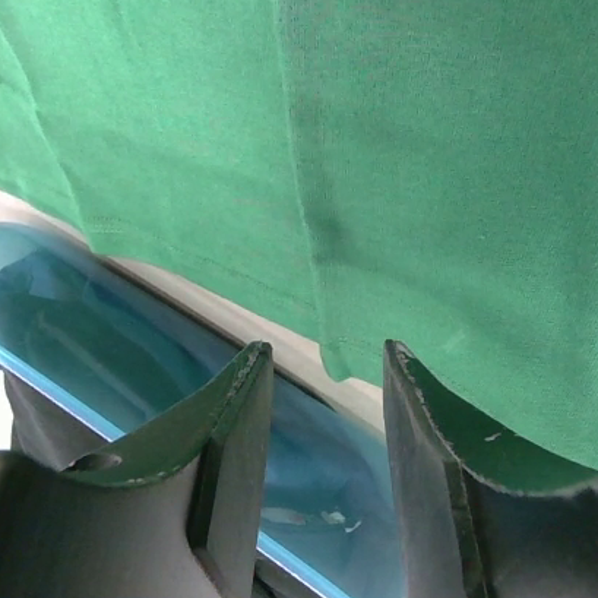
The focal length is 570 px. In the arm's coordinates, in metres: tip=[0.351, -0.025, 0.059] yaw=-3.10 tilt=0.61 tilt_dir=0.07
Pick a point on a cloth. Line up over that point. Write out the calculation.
Cloth: at (487, 149)
Going straight down, the gripper lands at: (397, 266)
Error right in the picture: about 0.018 m
Error up in the picture: about 0.049 m
Picture right, in the arm's axes = (cos(yaw), sin(yaw)) = (cos(-3.10), sin(-3.10)) = (-0.999, -0.042)
Picture up, in the arm's axes = (-sin(yaw), cos(yaw)) = (0.042, -0.999)
Move = error right * picture right + error up * picture up = 0.018 * (-0.999, -0.042) + 0.049 * (0.042, -0.999) = (-0.016, -0.050) m
Goal = tip + move = (0.351, -0.025) + (-0.016, -0.050) = (0.335, -0.075) m
Distance to move = sqrt((-0.016)^2 + (-0.050)^2) = 0.052 m
Already lined up (within 0.02 m)? 0.052 >= 0.02, so no
